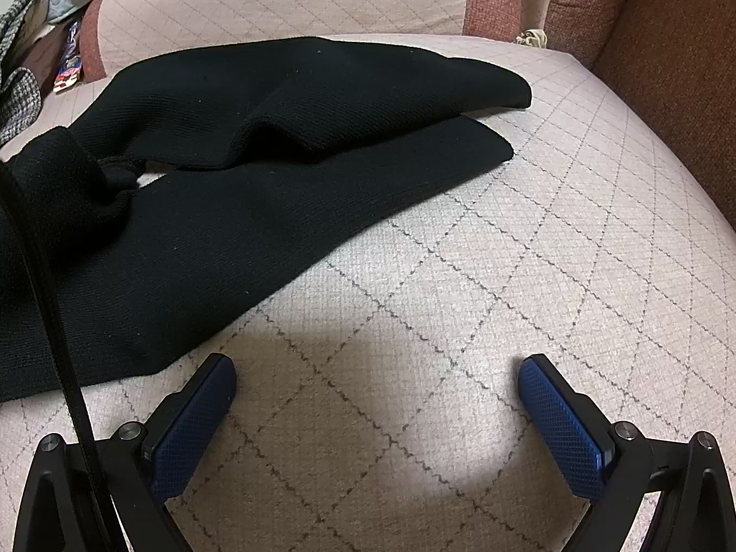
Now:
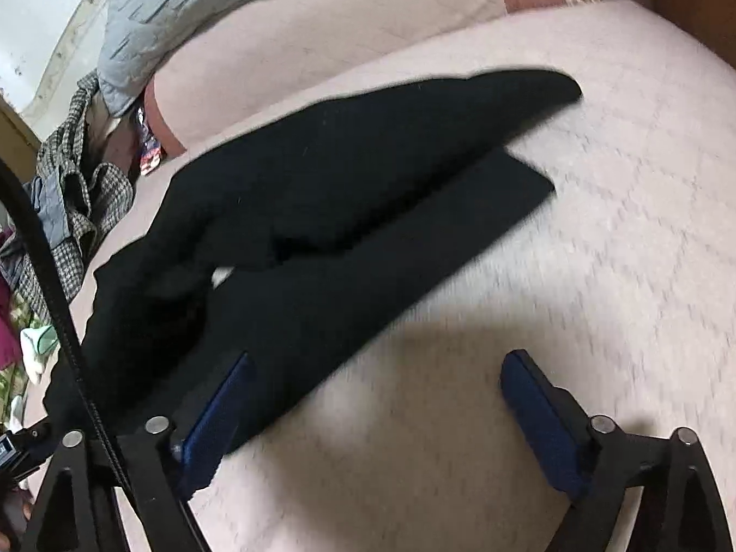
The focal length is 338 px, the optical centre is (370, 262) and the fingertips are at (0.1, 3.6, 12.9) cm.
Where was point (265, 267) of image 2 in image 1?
[222, 166]
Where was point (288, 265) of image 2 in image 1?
[247, 169]
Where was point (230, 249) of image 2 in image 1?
[178, 146]
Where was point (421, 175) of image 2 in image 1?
[403, 115]
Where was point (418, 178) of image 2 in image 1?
[400, 117]
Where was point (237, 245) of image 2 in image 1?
[190, 143]
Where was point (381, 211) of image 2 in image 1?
[362, 135]
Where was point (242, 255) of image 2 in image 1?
[194, 152]
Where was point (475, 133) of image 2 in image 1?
[452, 97]
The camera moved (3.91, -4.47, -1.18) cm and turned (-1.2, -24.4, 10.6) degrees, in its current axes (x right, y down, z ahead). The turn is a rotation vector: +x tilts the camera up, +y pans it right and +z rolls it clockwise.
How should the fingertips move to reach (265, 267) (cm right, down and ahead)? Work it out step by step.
In image 1: (222, 166)
Lens distortion: too large to triangulate
Estimated depth: about 18.4 cm
Right of the camera: about -5.9 cm
Down from the camera: about 0.2 cm
From the fingertips = (right, down, depth) - fingertips = (-5.9, 0.2, 18.4) - (0.1, 3.6, 12.9) = (-6.0, -3.4, 5.5) cm
Between the fingers? no
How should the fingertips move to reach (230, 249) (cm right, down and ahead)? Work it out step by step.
In image 1: (178, 146)
Lens distortion: too large to triangulate
Estimated depth: about 19.7 cm
Right of the camera: about -8.7 cm
Down from the camera: about -0.8 cm
From the fingertips = (right, down, depth) - fingertips = (-8.7, -0.8, 19.7) - (0.1, 3.6, 12.9) = (-8.8, -4.4, 6.8) cm
Between the fingers? no
